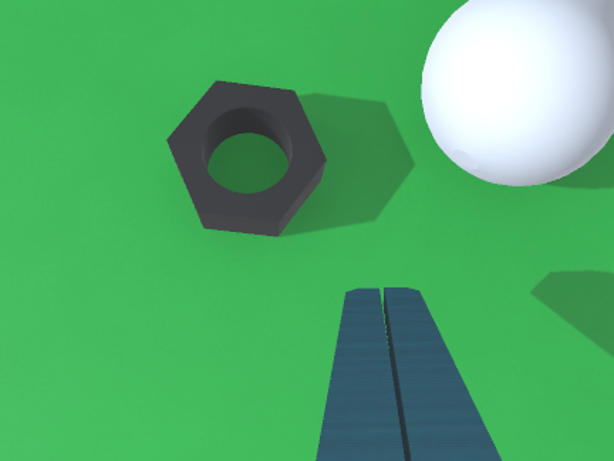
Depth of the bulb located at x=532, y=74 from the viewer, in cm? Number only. 11.3
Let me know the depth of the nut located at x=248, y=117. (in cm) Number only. 13.7
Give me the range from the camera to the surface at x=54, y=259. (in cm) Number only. 13.7
